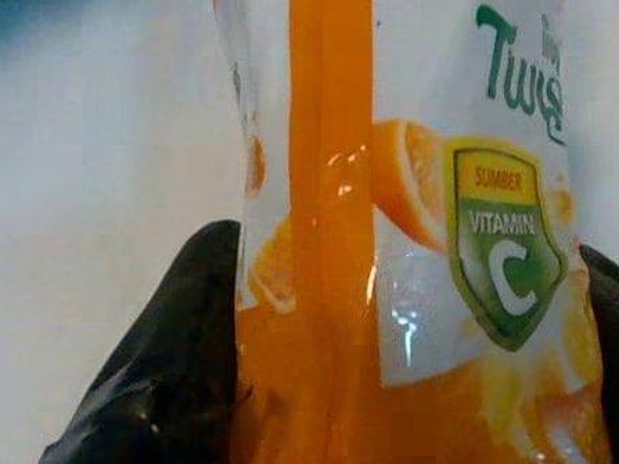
The spot at pixel (421, 247) to the spot at pixel (331, 114), how far? [inches]
0.7
Give me the depth of the spot at pixel (331, 114). [inches]
2.5
In the actual world, the spot at pixel (409, 198) is how far from the spot at pixel (252, 407)? [inches]
1.2
